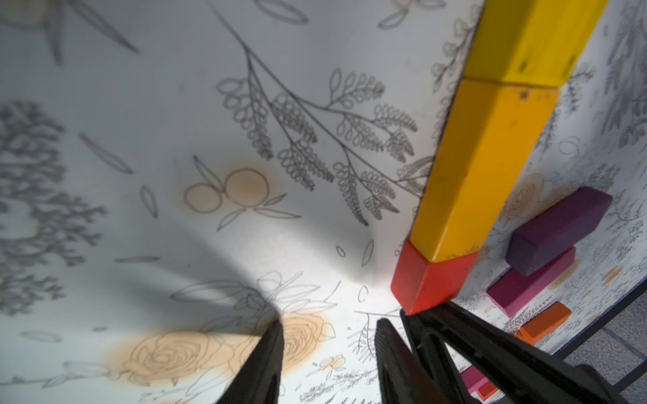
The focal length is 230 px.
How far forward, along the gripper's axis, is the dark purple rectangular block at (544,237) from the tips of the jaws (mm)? 44
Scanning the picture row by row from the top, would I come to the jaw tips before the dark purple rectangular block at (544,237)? no
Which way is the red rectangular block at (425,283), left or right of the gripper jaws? right
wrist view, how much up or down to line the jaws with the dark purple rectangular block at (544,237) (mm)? 12 up
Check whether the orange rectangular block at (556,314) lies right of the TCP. yes
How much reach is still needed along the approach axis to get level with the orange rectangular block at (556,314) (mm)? 119
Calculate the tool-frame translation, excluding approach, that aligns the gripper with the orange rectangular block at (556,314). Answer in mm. 270 to the right; 145 down
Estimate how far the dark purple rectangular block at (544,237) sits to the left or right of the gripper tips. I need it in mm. 123 to the right
